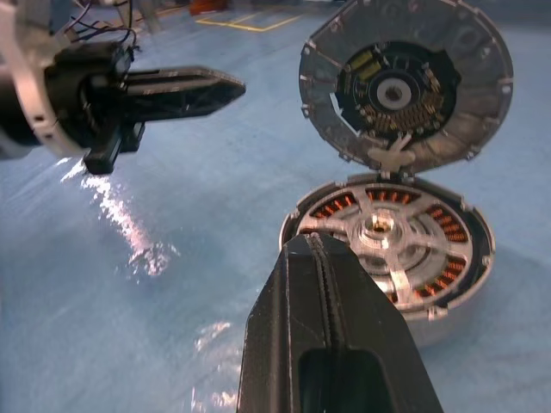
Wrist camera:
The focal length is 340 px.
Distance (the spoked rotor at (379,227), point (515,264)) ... 0.07 m
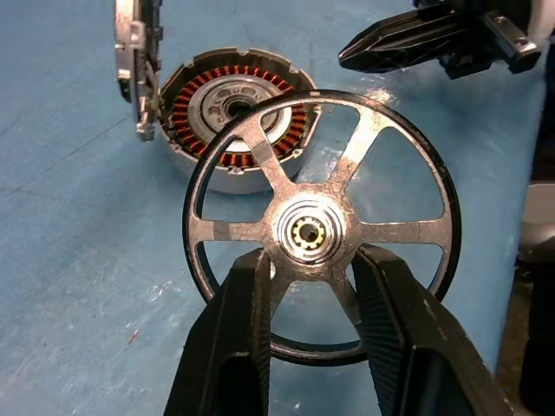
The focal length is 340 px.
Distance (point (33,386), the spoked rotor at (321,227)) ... 0.14 m
